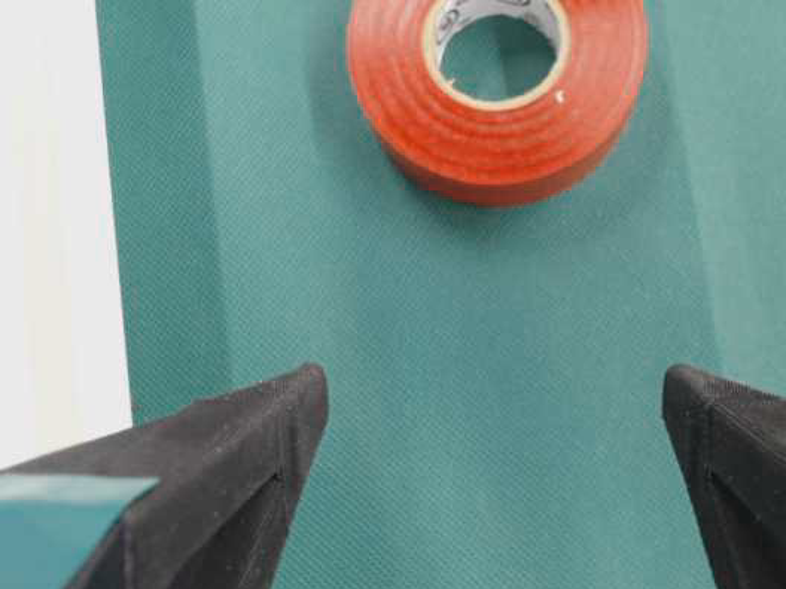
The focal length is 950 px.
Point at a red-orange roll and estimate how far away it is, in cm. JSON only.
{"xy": [511, 152], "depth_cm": 22.9}
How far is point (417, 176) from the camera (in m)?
0.240
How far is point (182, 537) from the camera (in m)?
0.110
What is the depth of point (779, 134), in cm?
24.7
